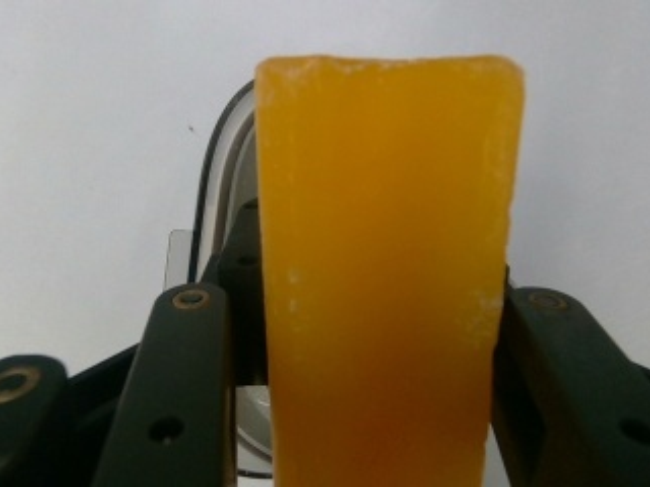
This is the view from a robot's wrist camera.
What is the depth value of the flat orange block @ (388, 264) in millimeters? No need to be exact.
70 mm.
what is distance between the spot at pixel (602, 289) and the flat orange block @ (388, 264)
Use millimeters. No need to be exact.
143 mm.
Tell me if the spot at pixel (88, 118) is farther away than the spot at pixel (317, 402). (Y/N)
Y.
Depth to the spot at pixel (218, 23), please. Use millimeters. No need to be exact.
184 mm.
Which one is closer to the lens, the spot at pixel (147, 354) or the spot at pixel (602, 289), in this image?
The spot at pixel (147, 354).
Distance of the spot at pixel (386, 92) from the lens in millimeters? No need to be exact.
65 mm.
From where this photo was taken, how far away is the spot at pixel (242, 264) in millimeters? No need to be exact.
89 mm.
